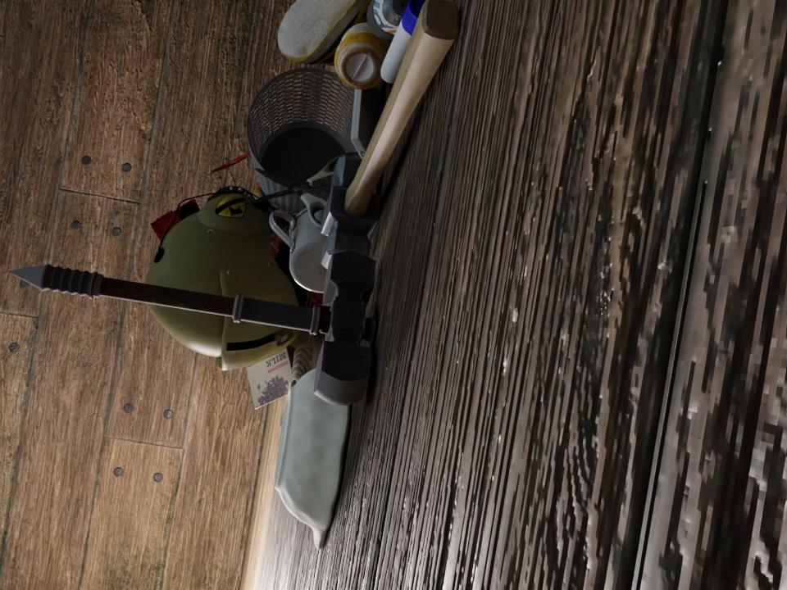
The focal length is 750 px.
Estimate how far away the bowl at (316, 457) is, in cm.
81.4
